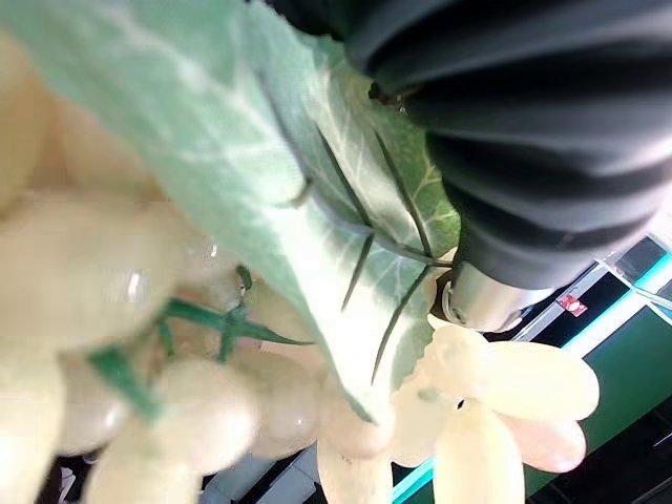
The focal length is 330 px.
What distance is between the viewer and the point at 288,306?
80mm

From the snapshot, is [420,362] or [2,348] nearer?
[2,348]

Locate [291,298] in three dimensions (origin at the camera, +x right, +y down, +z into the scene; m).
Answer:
(-0.011, 0.006, 0.071)

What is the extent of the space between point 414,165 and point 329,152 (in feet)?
0.091

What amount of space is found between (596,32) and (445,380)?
9.7cm

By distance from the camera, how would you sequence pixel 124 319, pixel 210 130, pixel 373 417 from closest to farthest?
pixel 210 130
pixel 124 319
pixel 373 417

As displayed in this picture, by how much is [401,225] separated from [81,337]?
0.251ft

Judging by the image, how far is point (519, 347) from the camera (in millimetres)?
115

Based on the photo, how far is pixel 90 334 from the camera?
66 millimetres

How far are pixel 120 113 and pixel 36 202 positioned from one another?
0.109 feet

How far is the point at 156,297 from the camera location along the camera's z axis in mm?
73

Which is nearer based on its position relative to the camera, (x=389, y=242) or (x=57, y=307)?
(x=57, y=307)

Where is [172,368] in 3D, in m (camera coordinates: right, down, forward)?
(-0.040, 0.023, 0.078)

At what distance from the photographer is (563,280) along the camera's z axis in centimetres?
7.0

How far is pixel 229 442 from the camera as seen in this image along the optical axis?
80 millimetres

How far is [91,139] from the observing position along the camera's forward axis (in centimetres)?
6.1

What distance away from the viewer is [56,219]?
0.211 ft

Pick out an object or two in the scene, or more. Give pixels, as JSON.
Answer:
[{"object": "green leaf", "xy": [314, 240]}]
